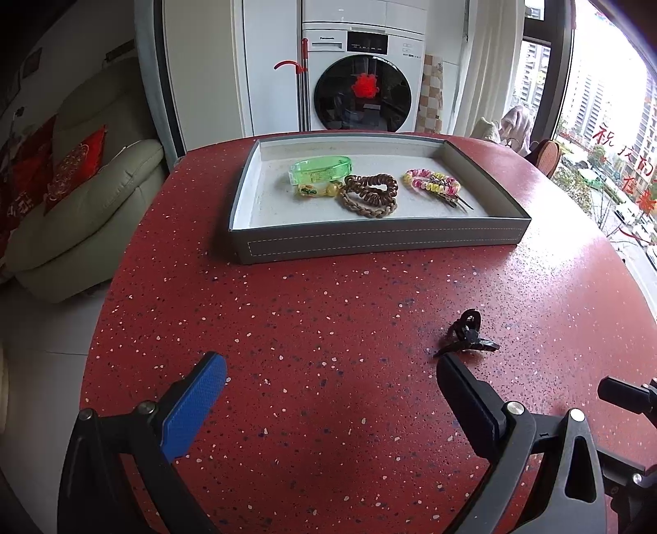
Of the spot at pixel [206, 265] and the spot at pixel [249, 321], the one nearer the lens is the spot at pixel [249, 321].
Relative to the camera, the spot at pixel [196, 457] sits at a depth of 0.11 m.
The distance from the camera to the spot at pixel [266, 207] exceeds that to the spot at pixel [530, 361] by 0.11 m.
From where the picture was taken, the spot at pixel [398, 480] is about 0.10 m away.
